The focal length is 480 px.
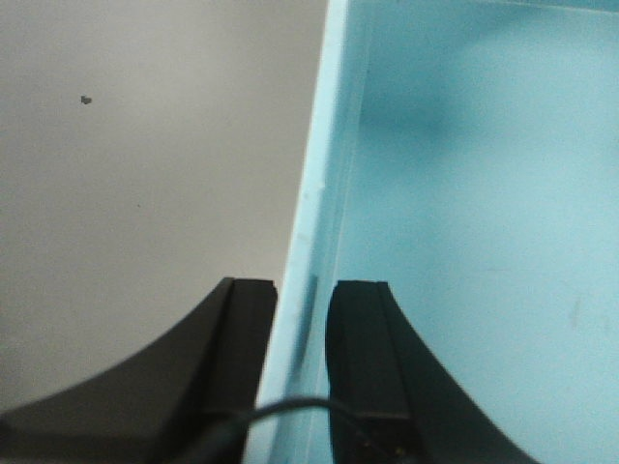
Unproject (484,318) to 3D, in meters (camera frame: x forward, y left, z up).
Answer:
(0.207, -0.079, -0.047)

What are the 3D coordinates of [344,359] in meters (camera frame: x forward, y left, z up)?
(0.087, -0.008, -0.027)

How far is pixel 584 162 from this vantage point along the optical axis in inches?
7.75

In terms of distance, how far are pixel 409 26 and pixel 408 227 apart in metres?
0.090

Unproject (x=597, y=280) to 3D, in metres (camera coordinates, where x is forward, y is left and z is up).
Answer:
(0.204, -0.126, -0.030)

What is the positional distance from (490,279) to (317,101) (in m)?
0.131

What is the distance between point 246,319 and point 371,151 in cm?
13.9

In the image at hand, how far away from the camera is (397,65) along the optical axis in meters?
0.218

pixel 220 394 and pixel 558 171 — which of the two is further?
pixel 558 171

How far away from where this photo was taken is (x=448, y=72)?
20.7 cm

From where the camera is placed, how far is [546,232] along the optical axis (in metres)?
0.201

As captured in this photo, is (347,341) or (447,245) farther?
(447,245)

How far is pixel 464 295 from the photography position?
8.09 inches

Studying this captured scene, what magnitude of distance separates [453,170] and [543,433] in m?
0.116

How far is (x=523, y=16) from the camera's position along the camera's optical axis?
203mm

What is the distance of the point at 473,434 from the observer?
0.220 ft

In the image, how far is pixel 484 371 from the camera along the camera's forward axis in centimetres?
20.9

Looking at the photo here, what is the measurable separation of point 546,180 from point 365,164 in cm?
7.5

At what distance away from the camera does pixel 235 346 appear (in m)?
0.089

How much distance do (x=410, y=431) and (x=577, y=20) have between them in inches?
7.89
